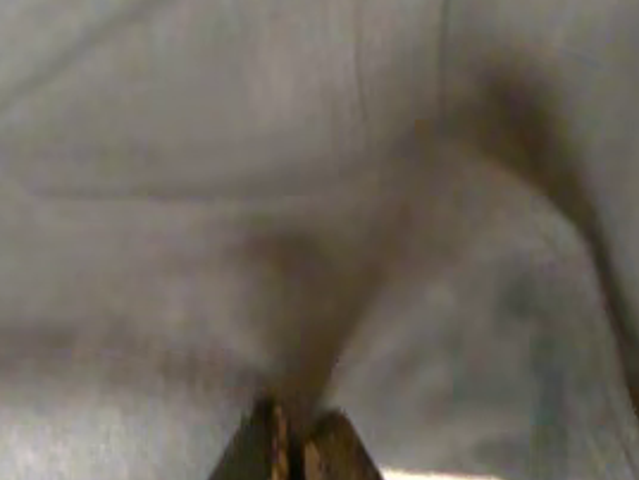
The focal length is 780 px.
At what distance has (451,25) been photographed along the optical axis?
7.25 inches

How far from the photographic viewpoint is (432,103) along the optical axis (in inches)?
7.55

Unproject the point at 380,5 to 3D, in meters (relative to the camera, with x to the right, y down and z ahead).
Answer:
(0.014, -0.056, 0.181)

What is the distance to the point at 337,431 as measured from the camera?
85 millimetres

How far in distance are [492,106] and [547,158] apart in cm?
1.8

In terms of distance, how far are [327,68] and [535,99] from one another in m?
0.051

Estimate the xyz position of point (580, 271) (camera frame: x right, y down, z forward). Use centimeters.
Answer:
(6.4, 0.7, 19.2)

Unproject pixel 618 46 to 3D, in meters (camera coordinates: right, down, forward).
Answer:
(0.069, -0.045, 0.178)

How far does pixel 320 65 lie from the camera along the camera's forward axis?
0.617ft

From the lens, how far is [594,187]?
187 millimetres

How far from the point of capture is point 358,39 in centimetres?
18.5

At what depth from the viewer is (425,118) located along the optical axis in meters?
0.193

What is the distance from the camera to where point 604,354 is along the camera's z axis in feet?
0.645

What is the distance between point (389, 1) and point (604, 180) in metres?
0.067

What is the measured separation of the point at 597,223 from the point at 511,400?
50 mm

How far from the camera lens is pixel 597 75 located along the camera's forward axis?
18.1 cm
